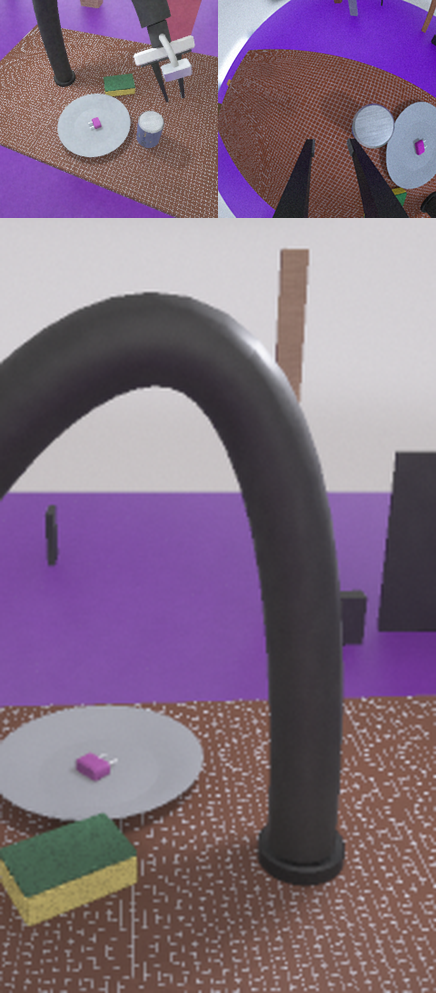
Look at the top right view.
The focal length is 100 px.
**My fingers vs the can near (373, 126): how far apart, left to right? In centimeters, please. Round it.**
Estimate: 7 cm to the right.

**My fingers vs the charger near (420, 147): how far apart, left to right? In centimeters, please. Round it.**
Estimate: 25 cm to the right.

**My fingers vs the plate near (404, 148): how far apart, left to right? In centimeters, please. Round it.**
Estimate: 21 cm to the right.

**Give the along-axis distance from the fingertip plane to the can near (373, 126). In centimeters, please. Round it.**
About 5 cm, forward only.

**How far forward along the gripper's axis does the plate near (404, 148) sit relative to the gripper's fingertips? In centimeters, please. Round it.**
Something like 7 cm.

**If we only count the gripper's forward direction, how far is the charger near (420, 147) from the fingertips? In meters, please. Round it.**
That'd be 0.04 m.

